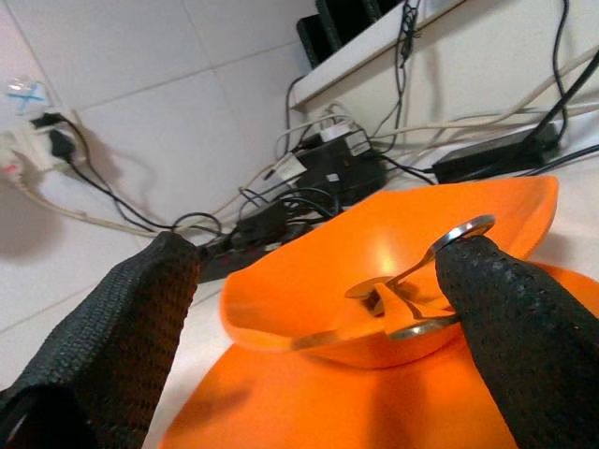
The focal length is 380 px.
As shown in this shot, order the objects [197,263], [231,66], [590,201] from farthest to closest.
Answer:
[231,66] → [590,201] → [197,263]

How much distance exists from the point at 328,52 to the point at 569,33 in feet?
1.480

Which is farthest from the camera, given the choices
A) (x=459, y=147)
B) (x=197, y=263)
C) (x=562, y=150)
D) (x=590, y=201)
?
(x=459, y=147)

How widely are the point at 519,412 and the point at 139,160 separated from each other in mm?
722

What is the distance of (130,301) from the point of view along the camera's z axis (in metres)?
0.067

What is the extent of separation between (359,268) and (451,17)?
0.382m

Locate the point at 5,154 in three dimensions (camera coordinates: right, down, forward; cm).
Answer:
(-46.9, -10.6, 59.5)

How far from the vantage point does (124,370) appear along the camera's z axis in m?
0.063

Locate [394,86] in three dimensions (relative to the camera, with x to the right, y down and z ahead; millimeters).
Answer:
(154, -218, 604)

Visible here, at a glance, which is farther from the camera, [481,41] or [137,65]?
[137,65]

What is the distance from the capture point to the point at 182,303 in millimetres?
87

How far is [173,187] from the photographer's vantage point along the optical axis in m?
0.717

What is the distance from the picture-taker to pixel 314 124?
2.427 feet

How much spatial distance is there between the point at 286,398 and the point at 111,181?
58.6cm

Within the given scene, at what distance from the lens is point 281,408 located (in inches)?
8.22

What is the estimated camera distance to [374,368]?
0.654ft

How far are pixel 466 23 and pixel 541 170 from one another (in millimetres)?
214

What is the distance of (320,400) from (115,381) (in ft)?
0.529

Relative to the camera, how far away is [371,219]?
305 millimetres

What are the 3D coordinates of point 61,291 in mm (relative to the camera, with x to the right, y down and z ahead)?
(-404, 119, 632)

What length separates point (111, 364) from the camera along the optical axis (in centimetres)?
6.0

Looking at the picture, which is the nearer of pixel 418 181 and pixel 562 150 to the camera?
pixel 562 150
